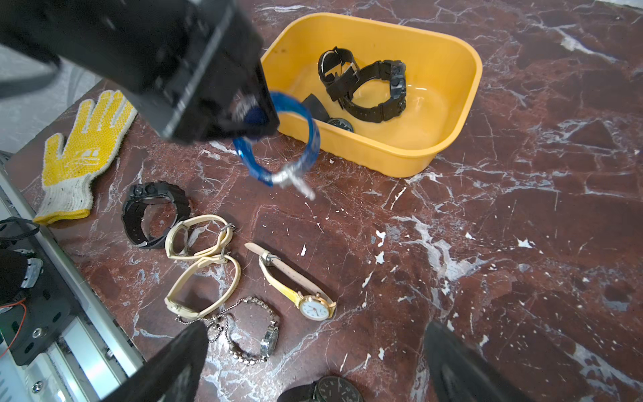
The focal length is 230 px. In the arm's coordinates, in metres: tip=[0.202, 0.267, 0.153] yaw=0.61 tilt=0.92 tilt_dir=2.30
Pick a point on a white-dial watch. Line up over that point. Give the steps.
White-dial watch: at (315, 308)
Spot straight below the gripper: (337, 325)
Error right in the picture ≈ -0.021 m
Error up in the picture ≈ 0.014 m
Picture right, in the arm's axes = (cos(yaw), sin(yaw)) = (cos(0.61), sin(0.61)) = (0.820, 0.573)
Picture up, in the arm's axes = (-sin(yaw), cos(yaw)) = (-0.573, 0.820)
Move = error right × picture right + error up × picture up = -0.021 × (0.820, 0.573) + 0.014 × (-0.573, 0.820) = (-0.025, -0.001) m
Goal = tip + move = (0.202, 0.267) + (-0.025, -0.001) = (0.177, 0.266) m
Distance to move = √((-0.025)² + (-0.001)²) = 0.025 m
Lined up before moving (within 0.02 m)? 0.025 ≥ 0.02, so no
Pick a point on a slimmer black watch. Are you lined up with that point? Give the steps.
Slimmer black watch: at (336, 67)
Spot straight below the gripper: (337, 325)
Error right in the picture ≈ 0.011 m
Error up in the picture ≈ 0.322 m
Picture right, in the arm's axes = (cos(yaw), sin(yaw)) = (cos(0.61), sin(0.61)) = (0.820, 0.573)
Picture up, in the arm's axes = (-sin(yaw), cos(yaw)) = (-0.573, 0.820)
Move = error right × picture right + error up × picture up = 0.011 × (0.820, 0.573) + 0.322 × (-0.573, 0.820) = (-0.175, 0.270) m
Goal = tip + move = (0.202, 0.267) + (-0.175, 0.270) = (0.027, 0.537) m
Distance to move = √((-0.175)² + 0.270²) = 0.322 m
Lined up (within 0.02 m)? 0.322 ≥ 0.02, so no
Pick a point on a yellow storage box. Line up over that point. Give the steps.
Yellow storage box: at (382, 164)
Spot straight below the gripper: (337, 325)
Error right in the picture ≈ 0.057 m
Error up in the picture ≈ 0.148 m
Picture right, in the arm's axes = (cos(yaw), sin(yaw)) = (cos(0.61), sin(0.61)) = (0.820, 0.573)
Picture up, in the arm's axes = (-sin(yaw), cos(yaw)) = (-0.573, 0.820)
Move = error right × picture right + error up × picture up = 0.057 × (0.820, 0.573) + 0.148 × (-0.573, 0.820) = (-0.038, 0.154) m
Goal = tip + move = (0.202, 0.267) + (-0.038, 0.154) = (0.164, 0.421) m
Distance to move = √((-0.038)² + 0.154²) = 0.159 m
Lined up before moving (within 0.02 m)? 0.159 ≥ 0.02, so no
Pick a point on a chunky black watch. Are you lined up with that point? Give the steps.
Chunky black watch: at (379, 90)
Spot straight below the gripper: (337, 325)
Error right in the picture ≈ 0.071 m
Error up in the picture ≈ 0.278 m
Picture right, in the arm's axes = (cos(yaw), sin(yaw)) = (cos(0.61), sin(0.61)) = (0.820, 0.573)
Picture up, in the arm's axes = (-sin(yaw), cos(yaw)) = (-0.573, 0.820)
Move = error right × picture right + error up × picture up = 0.071 × (0.820, 0.573) + 0.278 × (-0.573, 0.820) = (-0.101, 0.269) m
Goal = tip + move = (0.202, 0.267) + (-0.101, 0.269) = (0.101, 0.536) m
Distance to move = √((-0.101)² + 0.269²) = 0.287 m
Lined up (within 0.02 m)? 0.287 ≥ 0.02, so no
